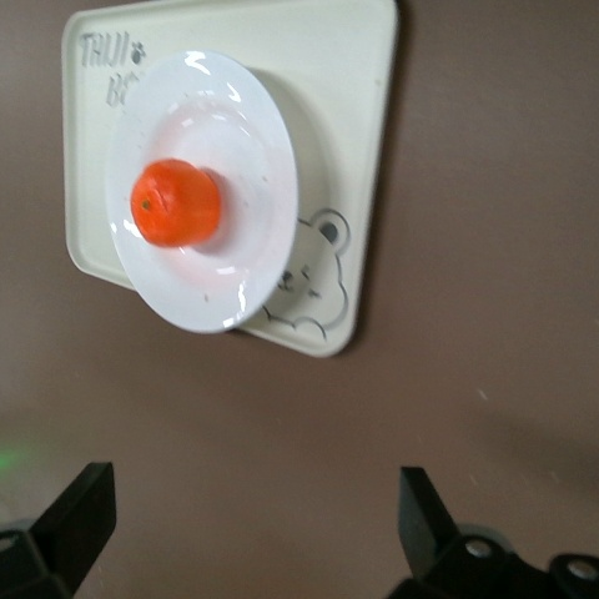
Estimate the width of the orange at [174, 196]: is it below 0.04 meters?
1) Yes
2) No
2)
The camera is staying still. Which way should the orange at [174, 196] move so it's centred from side to side in the photo?
1) right
2) left
1)
left or right: which way must the plate at [199, 109] shift to be centred horizontally in the frame?
1) left
2) right
2)
